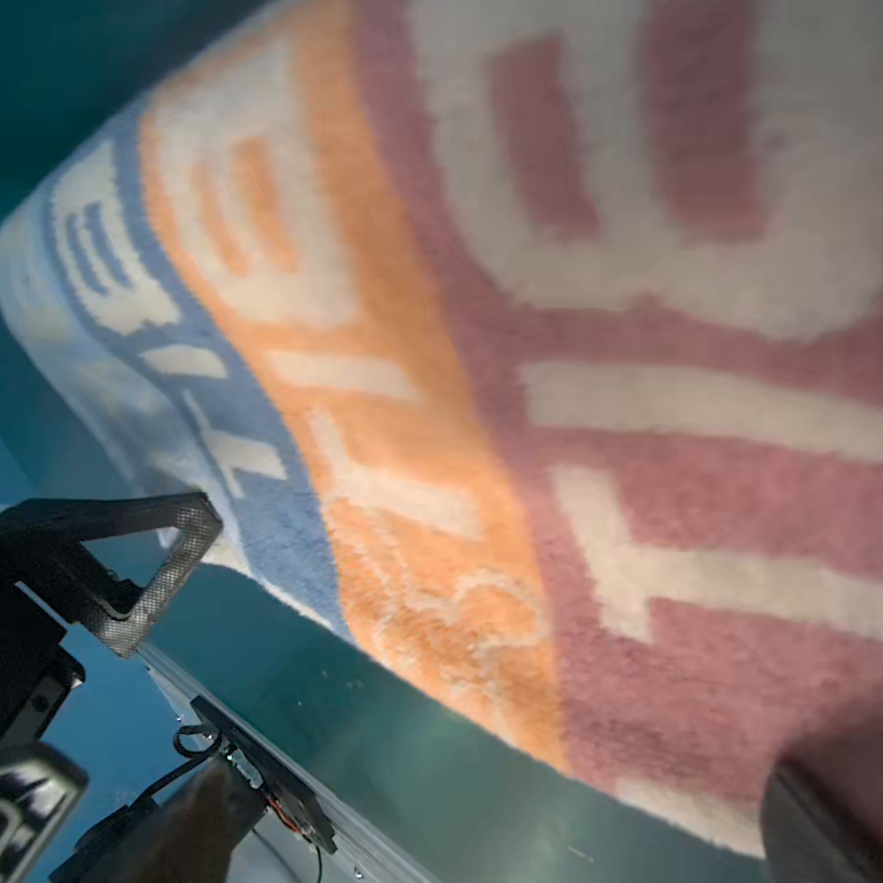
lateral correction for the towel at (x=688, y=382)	right
